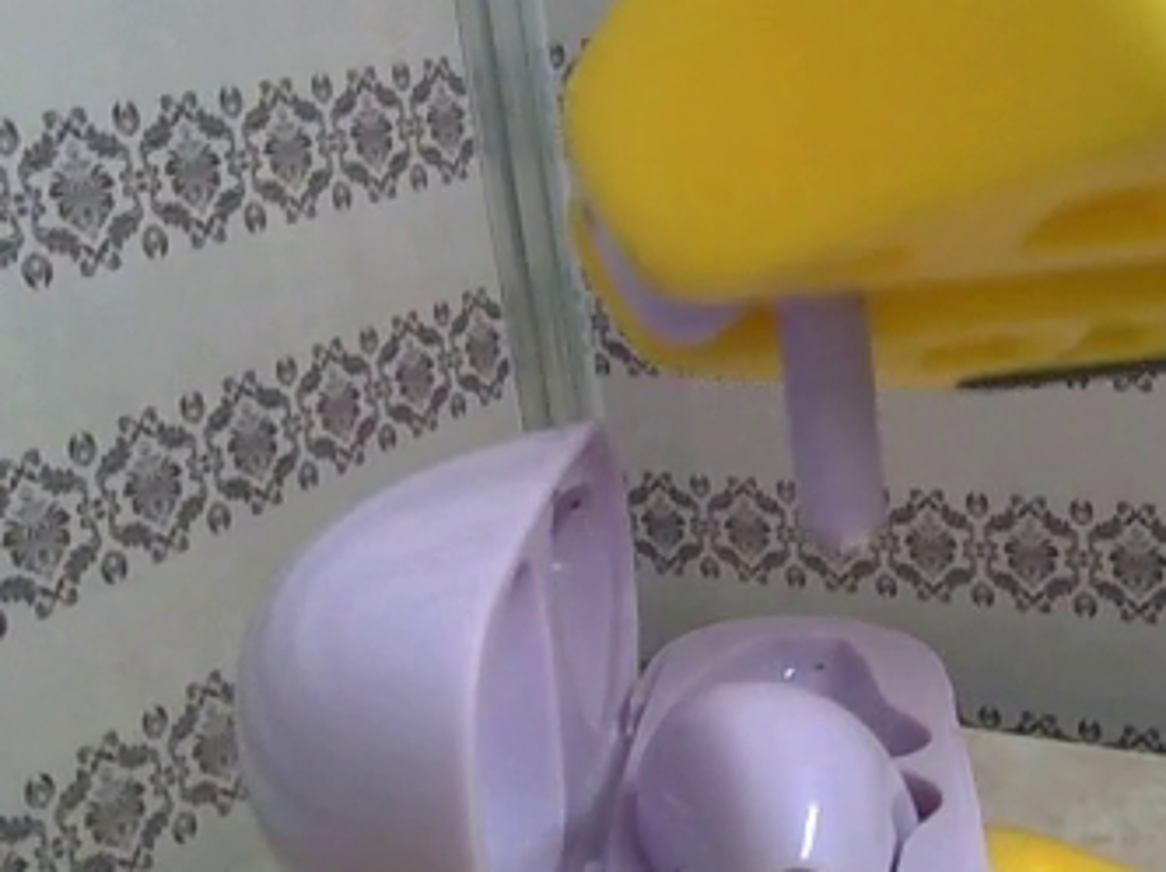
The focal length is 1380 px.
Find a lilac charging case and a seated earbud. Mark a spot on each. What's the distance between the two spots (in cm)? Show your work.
Lilac charging case: pixel (449, 719), depth ≈ 6.0 cm
Seated earbud: pixel (772, 800), depth ≈ 6.5 cm
Offset in the image plane ≈ 1.5 cm
Depth offset = 6.5 − 6.0 = 0.5 cm
Total distance = √(offset in the image plane² + depth offset²) = √(1.5² + 0.5²) = 1.6 cm
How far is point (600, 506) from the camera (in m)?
0.09
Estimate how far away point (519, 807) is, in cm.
6.7
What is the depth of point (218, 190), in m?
0.65
